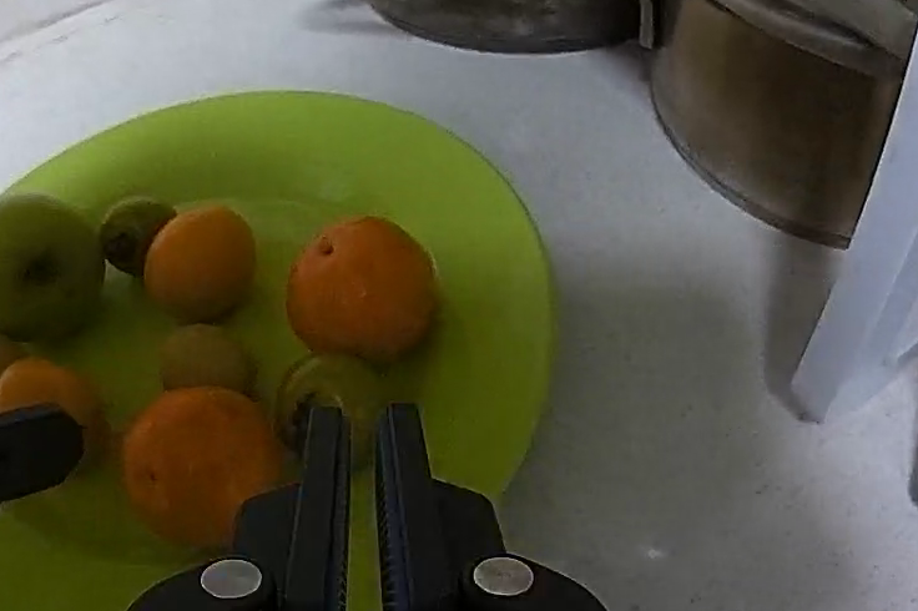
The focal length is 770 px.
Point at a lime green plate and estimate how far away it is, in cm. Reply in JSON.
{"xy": [472, 261], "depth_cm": 22.9}
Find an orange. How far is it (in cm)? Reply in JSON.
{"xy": [196, 465], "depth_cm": 16.7}
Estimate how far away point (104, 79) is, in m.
0.377
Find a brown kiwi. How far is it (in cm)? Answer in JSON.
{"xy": [203, 360], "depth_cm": 19.8}
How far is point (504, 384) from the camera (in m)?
0.193
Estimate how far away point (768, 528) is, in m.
0.167
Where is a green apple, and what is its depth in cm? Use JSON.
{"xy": [28, 264], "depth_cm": 22.0}
